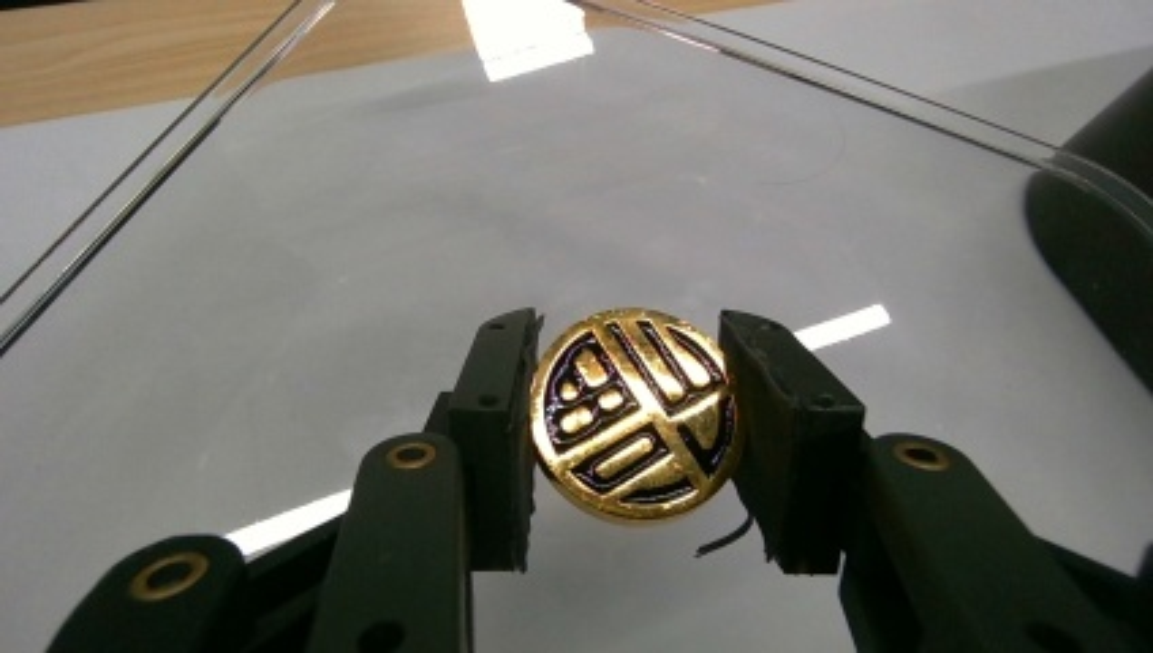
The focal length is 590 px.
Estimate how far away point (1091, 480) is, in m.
0.170
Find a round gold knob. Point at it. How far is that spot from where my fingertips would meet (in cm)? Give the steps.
Where the fingertips would meet: at (630, 360), depth ~ 11.2 cm
Round gold knob: at (632, 409), depth ~ 9.0 cm
Forward = object depth - fingertip depth = 9.0 - 11.2 = -2.2 cm
Right of the fingertips ~ -0.2 cm
Down from the fingertips ~ 0.6 cm
Total distance = sqrt(forward**2 + right**2 + down**2) = sqrt((-2.2)**2 + (-0.2)**2 + 0.6**2) = 2.3 cm
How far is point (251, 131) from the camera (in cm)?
20.1
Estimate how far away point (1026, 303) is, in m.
0.197
